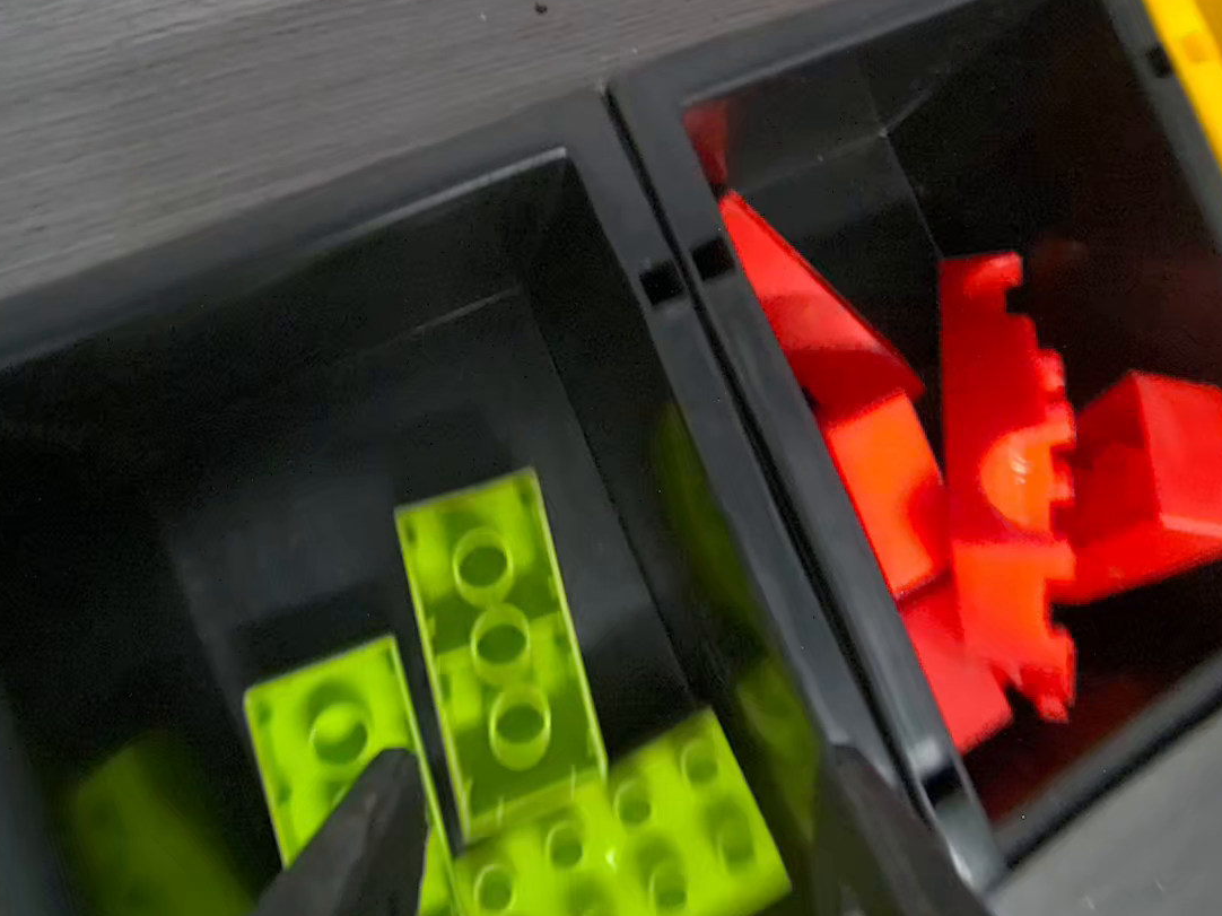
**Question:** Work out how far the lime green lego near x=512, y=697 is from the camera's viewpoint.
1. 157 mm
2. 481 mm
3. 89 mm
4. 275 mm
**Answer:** 1. 157 mm

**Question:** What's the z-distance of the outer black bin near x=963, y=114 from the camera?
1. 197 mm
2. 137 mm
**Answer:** 1. 197 mm

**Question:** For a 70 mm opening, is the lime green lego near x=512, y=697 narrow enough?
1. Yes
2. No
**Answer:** 1. Yes

